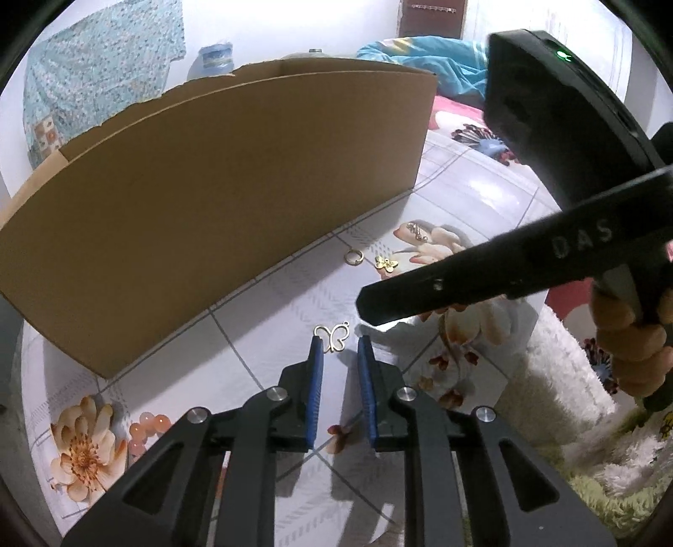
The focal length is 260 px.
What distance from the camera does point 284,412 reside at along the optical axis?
7.3 centimetres

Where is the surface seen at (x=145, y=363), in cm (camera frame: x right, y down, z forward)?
(-11.3, 4.7, 11.7)

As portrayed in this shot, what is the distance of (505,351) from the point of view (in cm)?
12.9

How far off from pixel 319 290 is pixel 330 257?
0.091 ft

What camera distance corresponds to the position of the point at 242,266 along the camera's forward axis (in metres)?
0.143

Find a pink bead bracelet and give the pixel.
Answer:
[145, 427]

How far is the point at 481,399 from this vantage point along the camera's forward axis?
11.2cm

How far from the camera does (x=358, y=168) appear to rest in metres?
0.157

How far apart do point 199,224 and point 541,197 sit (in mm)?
316

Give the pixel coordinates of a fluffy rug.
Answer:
[568,400]

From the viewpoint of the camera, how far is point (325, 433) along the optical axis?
0.105 metres

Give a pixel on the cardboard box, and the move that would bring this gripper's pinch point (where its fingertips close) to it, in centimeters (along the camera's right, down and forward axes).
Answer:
(210,189), offset (-5.4, -7.5, -3.4)

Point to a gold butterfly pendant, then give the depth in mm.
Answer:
(333, 335), 136 mm

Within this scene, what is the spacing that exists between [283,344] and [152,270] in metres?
0.077

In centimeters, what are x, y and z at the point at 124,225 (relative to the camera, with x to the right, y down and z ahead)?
(-8.3, -2.3, 7.4)

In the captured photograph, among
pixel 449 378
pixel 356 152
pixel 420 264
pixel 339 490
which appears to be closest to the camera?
pixel 339 490

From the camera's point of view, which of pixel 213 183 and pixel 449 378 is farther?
pixel 449 378

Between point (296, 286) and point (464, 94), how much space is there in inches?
25.65

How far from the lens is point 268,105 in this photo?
3.40 inches

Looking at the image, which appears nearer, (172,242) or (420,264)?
(172,242)

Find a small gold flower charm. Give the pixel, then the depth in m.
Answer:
(387, 264), 0.168 m

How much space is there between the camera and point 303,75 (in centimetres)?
8.4

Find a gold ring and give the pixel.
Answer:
(353,257)
